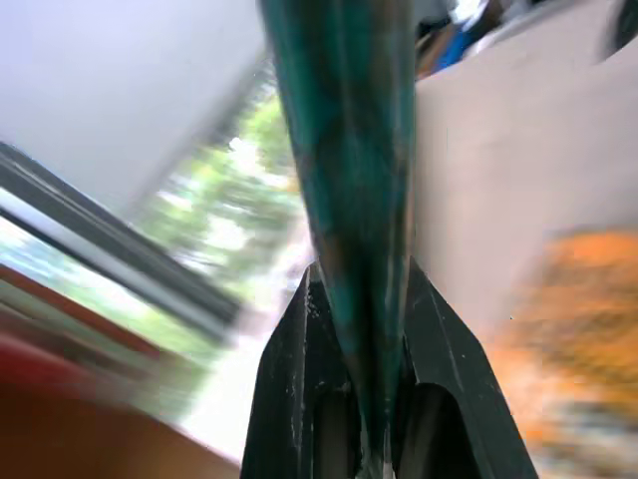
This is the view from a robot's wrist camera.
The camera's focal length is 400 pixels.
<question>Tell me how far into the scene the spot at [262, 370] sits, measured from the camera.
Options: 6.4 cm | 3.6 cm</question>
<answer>6.4 cm</answer>
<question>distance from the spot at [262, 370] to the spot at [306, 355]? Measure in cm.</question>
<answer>0.8 cm.</answer>
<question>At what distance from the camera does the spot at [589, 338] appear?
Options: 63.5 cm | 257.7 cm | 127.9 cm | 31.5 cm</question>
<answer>31.5 cm</answer>
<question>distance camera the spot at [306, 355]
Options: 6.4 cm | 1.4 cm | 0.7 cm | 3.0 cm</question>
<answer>6.4 cm</answer>
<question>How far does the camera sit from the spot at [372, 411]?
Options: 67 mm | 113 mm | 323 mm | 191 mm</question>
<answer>67 mm</answer>
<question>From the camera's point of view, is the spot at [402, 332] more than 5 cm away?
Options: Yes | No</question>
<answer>Yes</answer>
